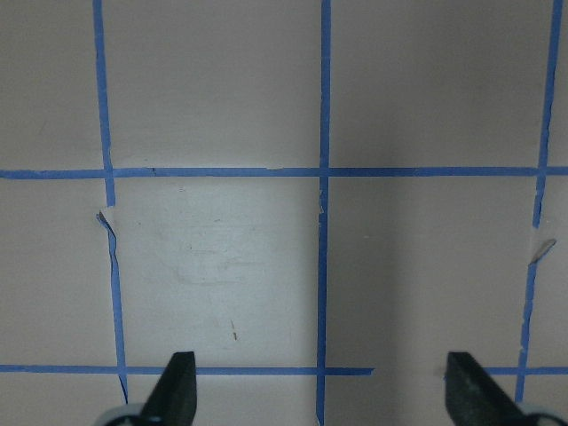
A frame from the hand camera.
Checking: how far is the spot at [52, 339] from my camera right now? The distance from the camera to the spot at [52, 339] is 49.4 centimetres.
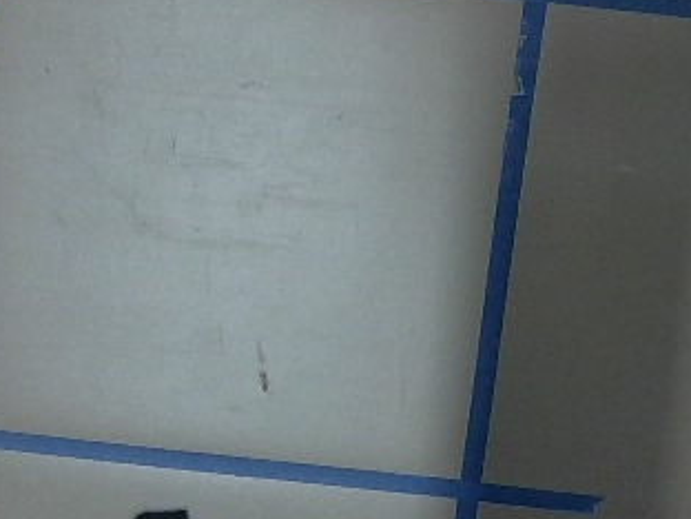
Checking: how far is the spot at [601, 307] from my camera right now? The distance from the camera to the spot at [601, 307] is 47.0 centimetres.
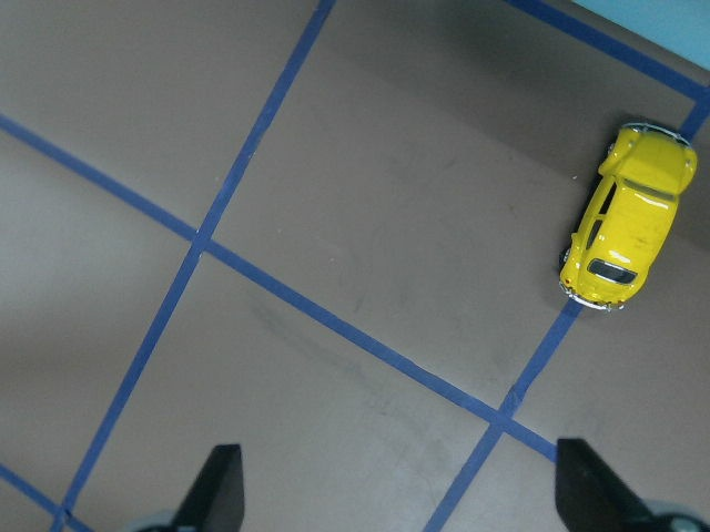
Checking: how far is the spot at [323, 244] from my camera right now? The distance from the camera to the spot at [323, 244] is 35.4 centimetres.
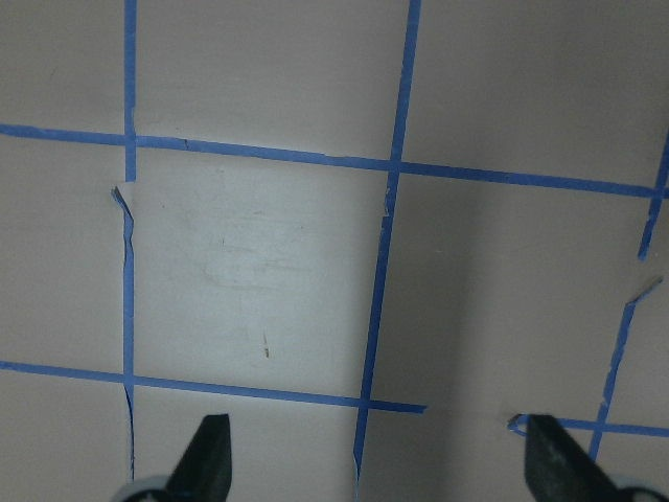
Checking: how far is the spot at [340, 237] from my camera right now? The distance from the camera to the spot at [340, 237] is 45.6 centimetres.
